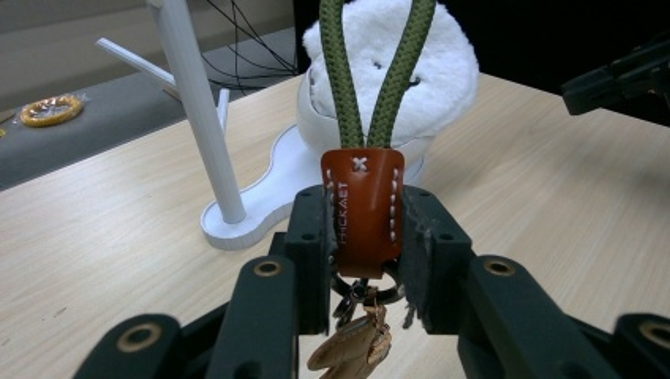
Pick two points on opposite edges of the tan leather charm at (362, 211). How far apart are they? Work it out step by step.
Physical size ≈ 3.6 cm
Edges: (362, 149), (362, 277)
Size in the image = 277 - 149 = 128 px
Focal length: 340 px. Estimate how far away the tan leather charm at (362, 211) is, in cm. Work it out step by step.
Distance = focal length * physical size / size in the image = 340 * 3.6 / 128 = 9.6 cm
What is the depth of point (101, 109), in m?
1.839
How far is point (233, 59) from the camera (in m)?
1.824
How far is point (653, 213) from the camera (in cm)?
31.4
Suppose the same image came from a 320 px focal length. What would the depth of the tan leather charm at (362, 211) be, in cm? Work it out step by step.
Distance = focal length * physical size / size in the image = 320 * 3.6 / 128 = 9.0 cm
